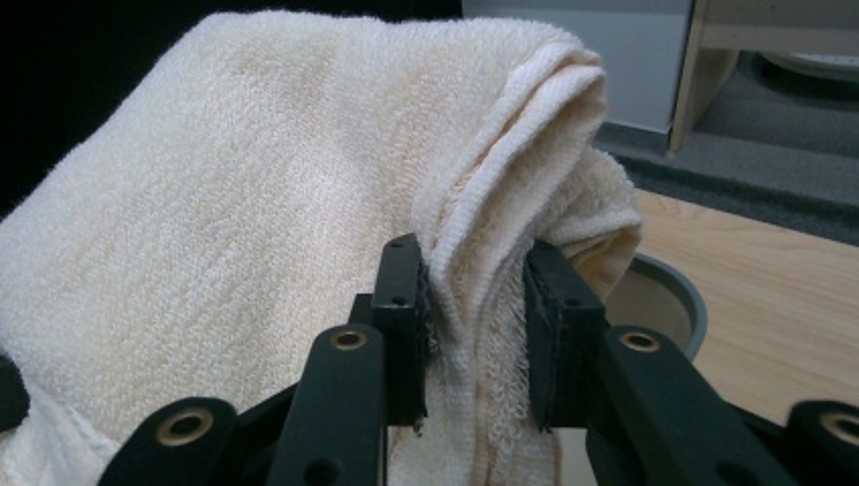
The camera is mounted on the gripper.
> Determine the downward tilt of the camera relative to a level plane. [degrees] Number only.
42
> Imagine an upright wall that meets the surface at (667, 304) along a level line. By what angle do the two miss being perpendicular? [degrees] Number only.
79
